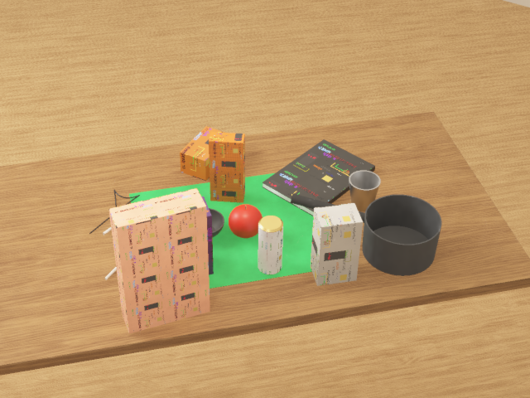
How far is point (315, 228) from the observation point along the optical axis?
1.940 metres

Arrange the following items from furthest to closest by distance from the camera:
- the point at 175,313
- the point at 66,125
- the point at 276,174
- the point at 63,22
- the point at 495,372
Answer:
the point at 63,22
the point at 66,125
the point at 495,372
the point at 276,174
the point at 175,313

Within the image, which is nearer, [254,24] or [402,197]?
[402,197]

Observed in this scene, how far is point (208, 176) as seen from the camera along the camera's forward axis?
226.4 cm

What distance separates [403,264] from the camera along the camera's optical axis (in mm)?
1993

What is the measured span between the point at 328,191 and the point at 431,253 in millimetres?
326

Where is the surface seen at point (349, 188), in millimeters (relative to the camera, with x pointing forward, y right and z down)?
(2238, 206, -25)

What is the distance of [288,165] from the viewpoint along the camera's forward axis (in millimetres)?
2291

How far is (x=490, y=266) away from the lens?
6.709 feet

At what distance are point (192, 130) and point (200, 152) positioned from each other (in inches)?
57.97

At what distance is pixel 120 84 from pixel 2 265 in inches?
80.34

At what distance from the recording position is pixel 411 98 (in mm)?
3909

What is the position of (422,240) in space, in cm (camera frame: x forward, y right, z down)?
(210.3, 36.3, 9.4)

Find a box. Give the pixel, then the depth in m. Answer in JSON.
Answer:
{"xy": [227, 167], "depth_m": 2.132}

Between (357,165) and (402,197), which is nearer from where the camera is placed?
(402,197)

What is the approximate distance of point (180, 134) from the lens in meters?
3.682

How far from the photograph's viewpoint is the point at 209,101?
152.25 inches

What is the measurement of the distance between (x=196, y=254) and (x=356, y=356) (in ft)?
3.761
